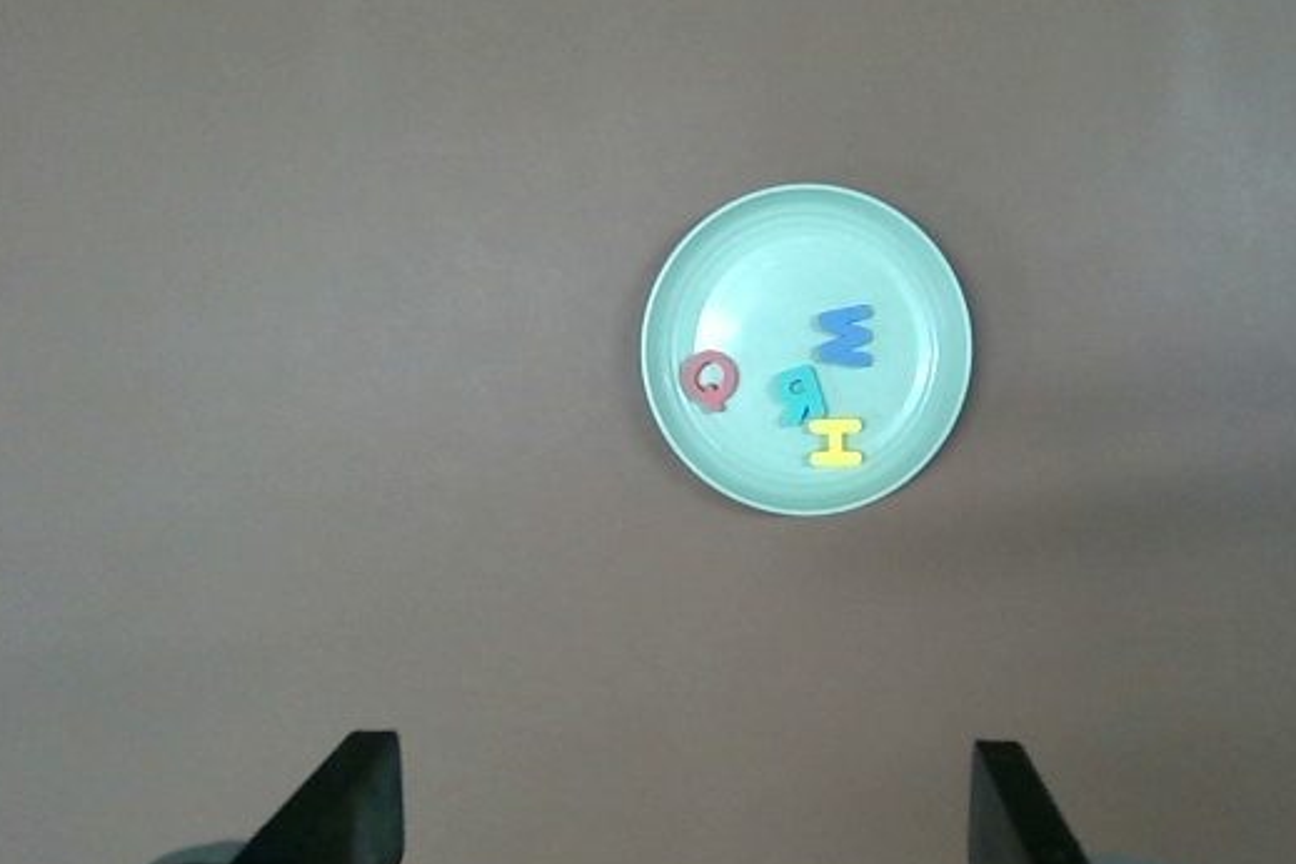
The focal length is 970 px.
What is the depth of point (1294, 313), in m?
0.599
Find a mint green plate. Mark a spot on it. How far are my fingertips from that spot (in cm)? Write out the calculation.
Where the fingertips would meet: at (688, 788), depth ≈ 16.4 cm
Mint green plate: at (782, 255), depth ≈ 60.0 cm
Ahead = object depth - fingertip depth = 60.0 - 16.4 = 43.6 cm
Right of the fingertips ≈ 3.1 cm
Down from the fingertips ≈ -16.5 cm
Total distance = sqrt(ahead^2 + right^2 + down^2) = sqrt(43.6^2 + 3.1^2 + (-16.5)^2) = 46.7 cm
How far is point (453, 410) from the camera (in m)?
0.619
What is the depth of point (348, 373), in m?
0.619
